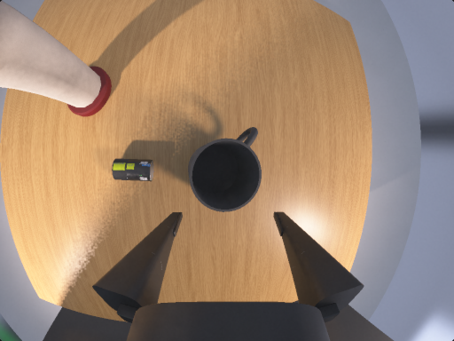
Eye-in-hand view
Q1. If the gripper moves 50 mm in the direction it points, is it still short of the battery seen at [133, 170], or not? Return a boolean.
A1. true

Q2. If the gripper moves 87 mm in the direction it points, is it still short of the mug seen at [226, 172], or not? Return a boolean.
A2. true

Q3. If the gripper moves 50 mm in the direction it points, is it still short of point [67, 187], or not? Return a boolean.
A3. true

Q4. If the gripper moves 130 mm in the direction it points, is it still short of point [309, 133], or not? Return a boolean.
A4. true

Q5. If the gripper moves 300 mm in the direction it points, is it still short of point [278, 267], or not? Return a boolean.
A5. false

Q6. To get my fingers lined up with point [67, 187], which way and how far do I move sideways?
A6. left 292 mm

